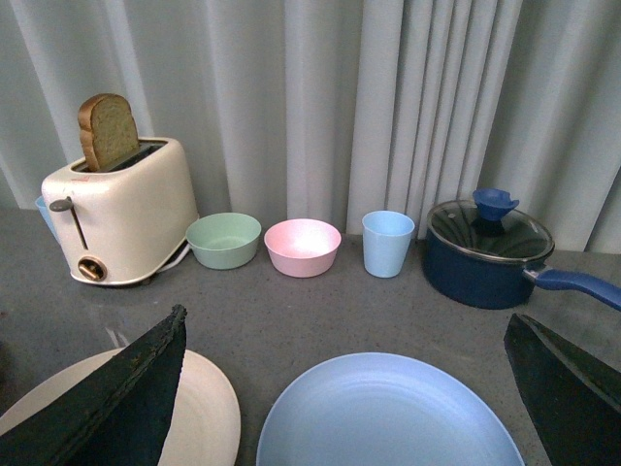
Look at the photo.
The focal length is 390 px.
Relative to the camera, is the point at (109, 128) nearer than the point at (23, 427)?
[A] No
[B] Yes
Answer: A
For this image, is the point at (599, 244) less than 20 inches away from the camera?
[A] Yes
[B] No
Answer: B
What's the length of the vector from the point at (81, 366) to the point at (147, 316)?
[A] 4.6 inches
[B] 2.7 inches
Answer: A
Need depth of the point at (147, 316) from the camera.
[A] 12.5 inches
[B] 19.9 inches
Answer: B
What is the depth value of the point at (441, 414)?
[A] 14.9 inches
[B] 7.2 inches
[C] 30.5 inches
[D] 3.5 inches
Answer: A
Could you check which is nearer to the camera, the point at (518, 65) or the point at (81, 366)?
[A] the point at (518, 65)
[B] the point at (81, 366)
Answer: B
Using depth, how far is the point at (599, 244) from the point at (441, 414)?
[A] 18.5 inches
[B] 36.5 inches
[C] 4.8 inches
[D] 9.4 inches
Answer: A
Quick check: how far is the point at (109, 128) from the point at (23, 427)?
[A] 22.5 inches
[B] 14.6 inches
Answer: A
